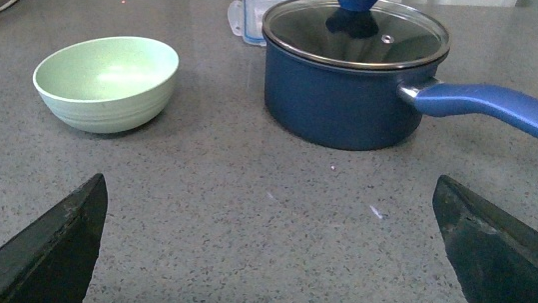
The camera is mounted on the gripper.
Find the left/right offset of the long handle at (484, 106) relative to the tips of the gripper.
15.7 centimeters to the right
Compute the depth of the long handle at (484, 106) in camera coordinates.
25.7 centimeters
15 centimeters forward along the gripper axis — would that still leave it short of the green bowl at (107, 84)? Answer yes or no.
Yes
Give the horizontal offset in the image from the fingertips to the green bowl at (107, 84).
14.2 centimeters to the left
